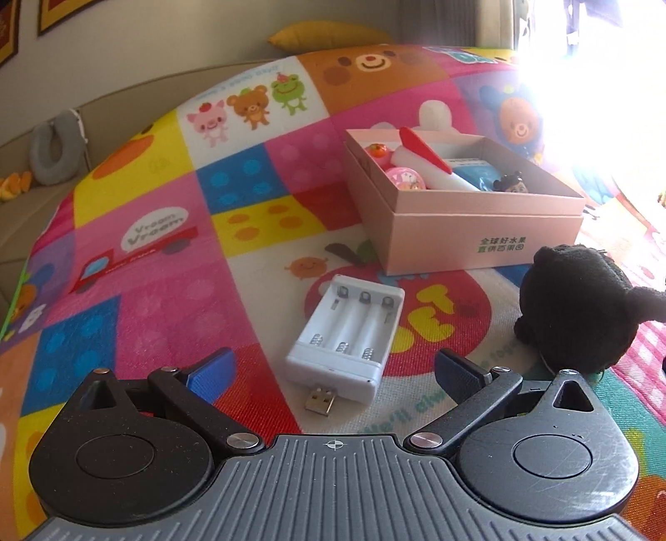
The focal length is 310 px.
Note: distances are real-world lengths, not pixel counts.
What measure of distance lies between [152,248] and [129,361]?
14.8cm

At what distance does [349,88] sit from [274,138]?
12.7 cm

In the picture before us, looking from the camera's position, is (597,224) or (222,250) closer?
(222,250)

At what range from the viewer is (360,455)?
57 mm

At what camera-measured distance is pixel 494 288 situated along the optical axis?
0.727 feet

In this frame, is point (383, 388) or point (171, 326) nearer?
point (383, 388)

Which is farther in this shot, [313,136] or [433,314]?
[313,136]

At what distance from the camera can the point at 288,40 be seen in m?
0.763

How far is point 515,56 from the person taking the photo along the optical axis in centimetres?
47.6

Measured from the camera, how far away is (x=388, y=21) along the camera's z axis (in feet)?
3.022

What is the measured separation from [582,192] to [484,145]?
249 millimetres

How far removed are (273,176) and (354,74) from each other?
0.633ft

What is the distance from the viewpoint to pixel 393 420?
0.141 metres

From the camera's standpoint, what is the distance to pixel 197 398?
76mm

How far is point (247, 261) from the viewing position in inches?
9.80

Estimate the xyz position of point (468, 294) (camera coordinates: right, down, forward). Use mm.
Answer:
(101, 14, 217)

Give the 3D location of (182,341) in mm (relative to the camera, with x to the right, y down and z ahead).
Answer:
(-98, 43, 181)

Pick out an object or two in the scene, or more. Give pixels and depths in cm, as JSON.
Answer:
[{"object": "red cap", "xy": [422, 150], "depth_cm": 28.6}, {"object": "blue packet", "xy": [475, 168], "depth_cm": 31.1}, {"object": "black plush toy", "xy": [576, 308], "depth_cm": 13.4}, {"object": "white battery charger", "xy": [347, 335], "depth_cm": 17.5}, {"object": "play mat", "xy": [158, 271], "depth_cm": 24.2}, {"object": "pink box", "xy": [478, 232], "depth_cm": 21.6}]
